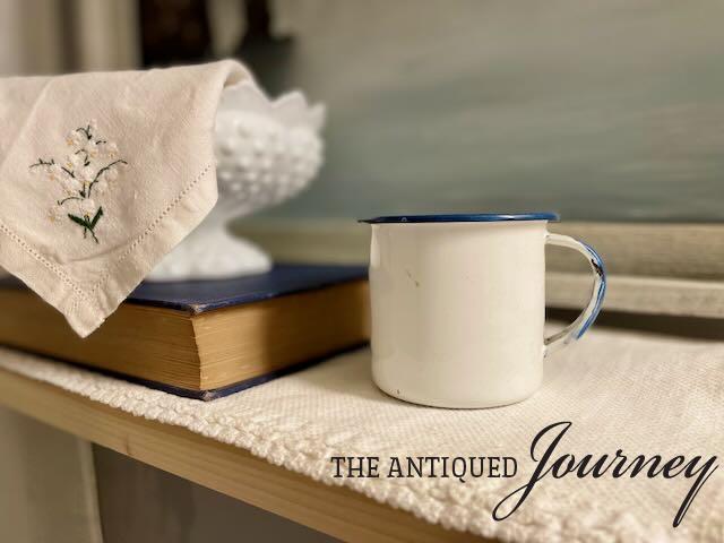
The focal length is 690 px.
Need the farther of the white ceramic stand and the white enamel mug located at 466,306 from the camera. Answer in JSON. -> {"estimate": "white ceramic stand"}
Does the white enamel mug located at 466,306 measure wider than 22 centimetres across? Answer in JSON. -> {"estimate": false}
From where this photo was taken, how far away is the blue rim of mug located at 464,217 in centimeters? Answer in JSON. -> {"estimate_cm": 29.3}
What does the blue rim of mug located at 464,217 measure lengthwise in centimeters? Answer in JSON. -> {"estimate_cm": 8.4}
